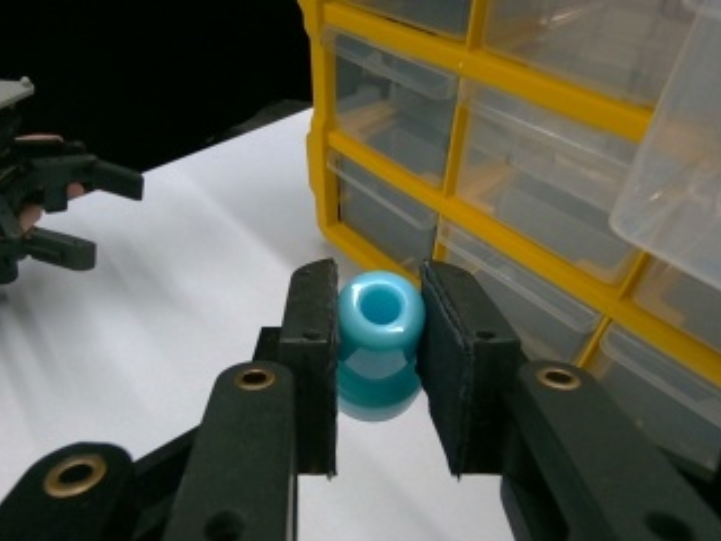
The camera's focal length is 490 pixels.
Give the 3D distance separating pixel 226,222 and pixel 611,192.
roughly 14.5 inches

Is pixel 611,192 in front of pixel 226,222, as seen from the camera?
yes

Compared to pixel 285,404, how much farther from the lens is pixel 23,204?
roughly 11.7 inches

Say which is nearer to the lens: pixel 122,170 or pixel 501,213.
pixel 501,213

